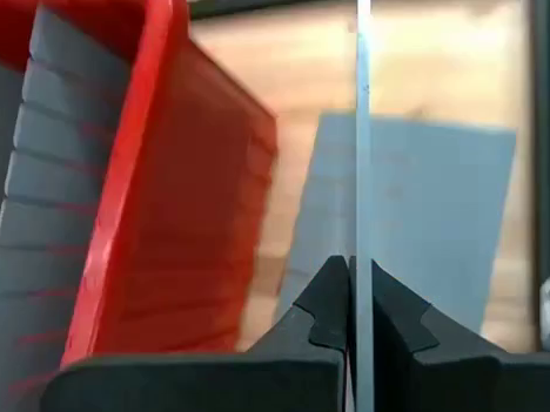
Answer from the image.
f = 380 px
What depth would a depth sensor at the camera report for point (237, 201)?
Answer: 33.1 cm
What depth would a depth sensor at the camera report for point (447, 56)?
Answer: 33.7 cm
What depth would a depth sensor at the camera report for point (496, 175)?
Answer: 30.4 cm
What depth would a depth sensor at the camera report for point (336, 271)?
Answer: 9.3 cm
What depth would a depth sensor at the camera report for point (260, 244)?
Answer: 38.5 cm
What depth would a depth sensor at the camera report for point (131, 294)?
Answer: 22.3 cm
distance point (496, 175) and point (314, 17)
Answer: 24.6 cm
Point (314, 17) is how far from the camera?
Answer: 39.8 cm
